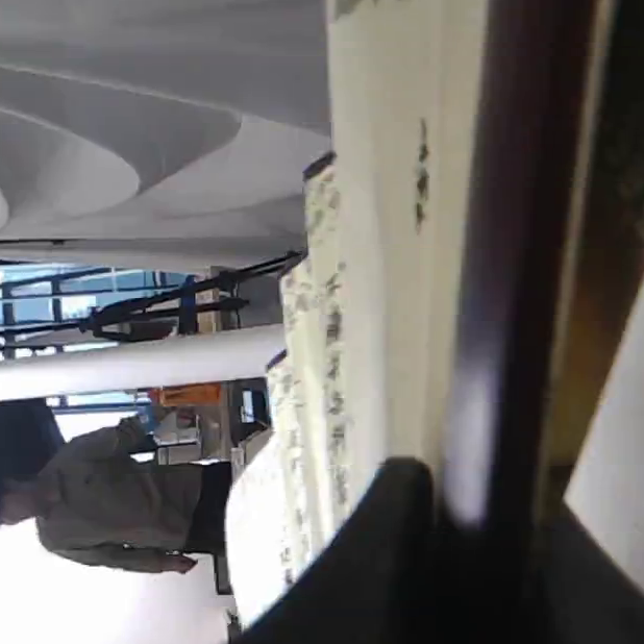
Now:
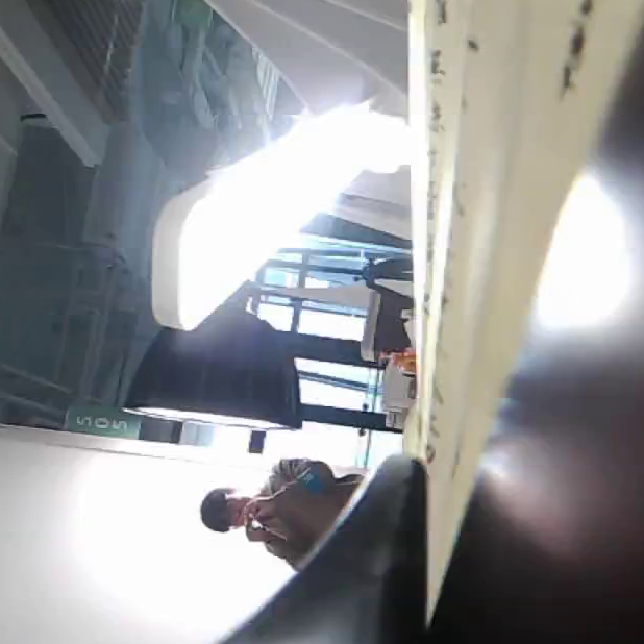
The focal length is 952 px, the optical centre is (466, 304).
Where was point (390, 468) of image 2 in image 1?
moved
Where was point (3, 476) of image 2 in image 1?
out of view
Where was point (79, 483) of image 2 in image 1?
out of view
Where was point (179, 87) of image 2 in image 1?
out of view
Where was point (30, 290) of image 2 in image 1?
out of view
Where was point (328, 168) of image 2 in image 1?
out of view
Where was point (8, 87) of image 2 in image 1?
out of view
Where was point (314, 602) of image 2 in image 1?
on the gripper
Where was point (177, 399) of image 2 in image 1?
out of view
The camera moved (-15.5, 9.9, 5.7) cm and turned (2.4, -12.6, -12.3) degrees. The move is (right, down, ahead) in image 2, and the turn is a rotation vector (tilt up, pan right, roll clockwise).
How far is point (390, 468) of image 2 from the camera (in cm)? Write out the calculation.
In image 1: it moved, so can't triangulate
Depth by eye ≈ 11.5 cm
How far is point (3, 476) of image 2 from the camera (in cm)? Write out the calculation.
In image 1: out of view, so can't triangulate
Depth by eye ≈ 434.2 cm
